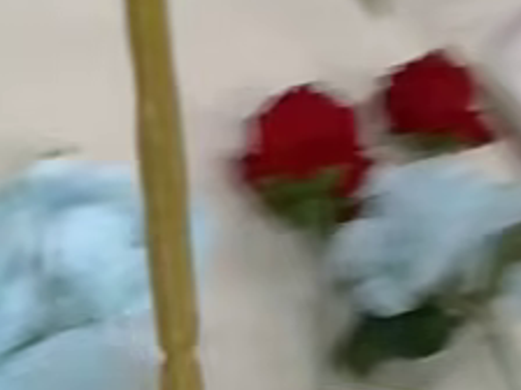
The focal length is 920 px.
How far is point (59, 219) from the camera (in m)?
0.357
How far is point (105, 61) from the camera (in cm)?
54.9
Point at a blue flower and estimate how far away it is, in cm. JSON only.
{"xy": [50, 293], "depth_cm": 35.1}
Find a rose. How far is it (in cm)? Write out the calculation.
Pixel: (433, 98)
Endpoints: (387, 122), (475, 93)
Size in pixels = √((475 − 387)² + (122 − 93)²) = 93 px
True size ≈ 6.8 cm
Depth = focal length × true size / size in pixels = 920 × 6.8 / 93 = 67.3 cm
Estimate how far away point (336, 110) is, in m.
0.543
